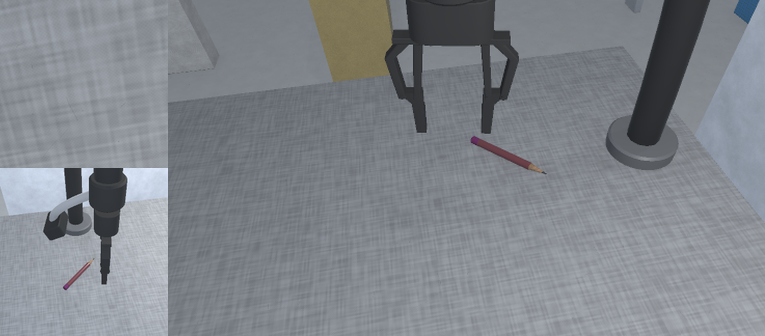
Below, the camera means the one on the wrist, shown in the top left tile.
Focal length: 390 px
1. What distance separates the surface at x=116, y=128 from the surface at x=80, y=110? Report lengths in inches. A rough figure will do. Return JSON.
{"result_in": 1}
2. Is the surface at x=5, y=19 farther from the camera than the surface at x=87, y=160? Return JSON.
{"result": false}
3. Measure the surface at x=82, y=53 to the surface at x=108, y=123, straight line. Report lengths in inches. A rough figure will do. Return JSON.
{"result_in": 2}
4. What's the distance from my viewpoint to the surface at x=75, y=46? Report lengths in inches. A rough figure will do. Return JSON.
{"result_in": 8}
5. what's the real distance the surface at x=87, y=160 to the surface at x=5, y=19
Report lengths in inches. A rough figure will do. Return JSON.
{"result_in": 4}
